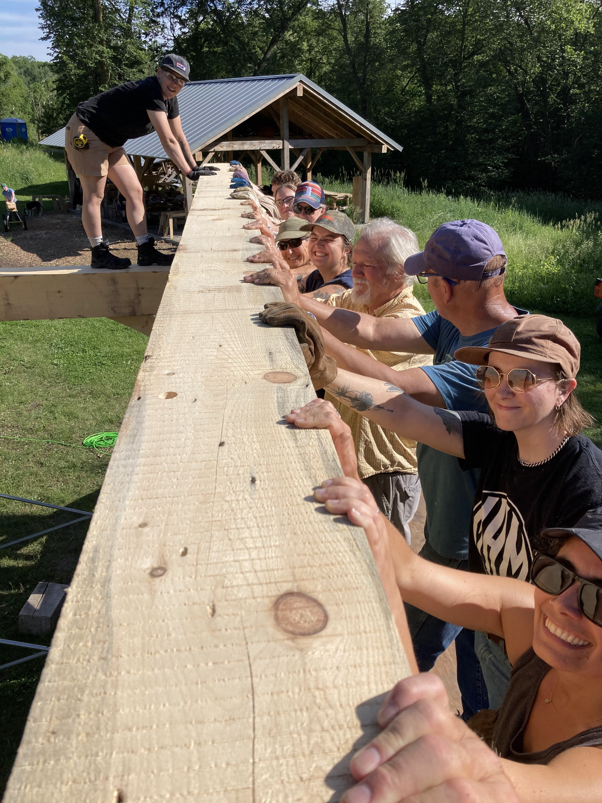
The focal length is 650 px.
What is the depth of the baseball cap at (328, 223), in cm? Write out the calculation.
Opposite edges: (299, 227), (353, 241)
True span ≈ 23.1 cm
Span in the image = √((353 − 299)² + (241 − 227)²) = 56 px
Depth = focal length × true span ÷ span in the image = 650 × 23.1 ÷ 56 = 268.1 cm
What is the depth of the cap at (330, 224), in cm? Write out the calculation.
Opposite edges: (300, 227), (353, 241)
True span ≈ 23.1 cm
Span in the image = √((353 − 300)² + (241 − 227)²) = 55 px
Depth = focal length × true span ÷ span in the image = 650 × 23.1 ÷ 55 = 273.0 cm
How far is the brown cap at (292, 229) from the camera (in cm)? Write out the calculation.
Opposite edges: (275, 237), (309, 237)
True span ≈ 16.6 cm
Span in the image = 309 − 275 = 34 px
Depth = focal length × true span ÷ span in the image = 650 × 16.6 ÷ 34 = 317.4 cm
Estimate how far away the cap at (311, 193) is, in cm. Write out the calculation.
Opposite edges: (294, 195), (324, 195)
True span ≈ 16.8 cm
Span in the image = 324 − 294 = 30 px
Depth = focal length × true span ÷ span in the image = 650 × 16.8 ÷ 30 = 364.0 cm
